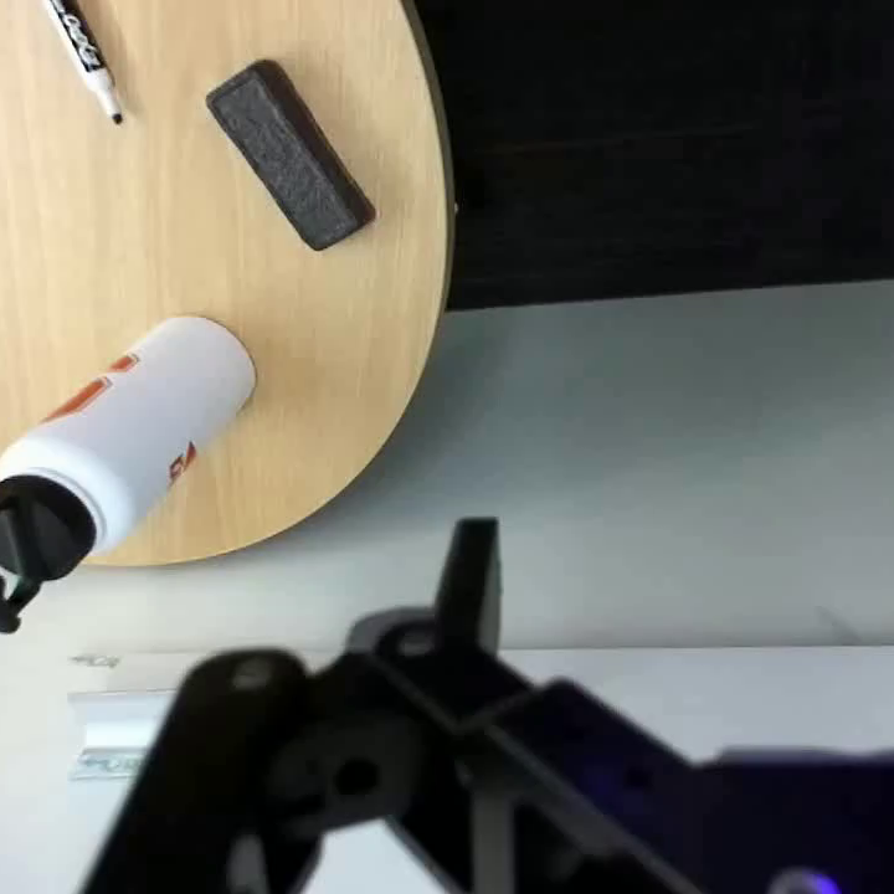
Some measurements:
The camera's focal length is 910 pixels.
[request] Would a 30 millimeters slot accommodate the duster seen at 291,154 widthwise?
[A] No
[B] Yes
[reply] A
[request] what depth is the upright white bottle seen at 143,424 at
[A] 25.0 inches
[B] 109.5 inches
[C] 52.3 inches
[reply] A
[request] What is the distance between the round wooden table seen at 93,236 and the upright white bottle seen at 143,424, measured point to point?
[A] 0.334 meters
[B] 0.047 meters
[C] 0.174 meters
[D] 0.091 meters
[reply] C
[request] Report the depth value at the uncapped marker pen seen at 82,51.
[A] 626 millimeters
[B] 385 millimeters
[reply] A
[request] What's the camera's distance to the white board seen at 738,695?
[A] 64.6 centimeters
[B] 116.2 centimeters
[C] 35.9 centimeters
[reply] A
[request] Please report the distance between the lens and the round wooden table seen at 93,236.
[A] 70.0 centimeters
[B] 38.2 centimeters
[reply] A
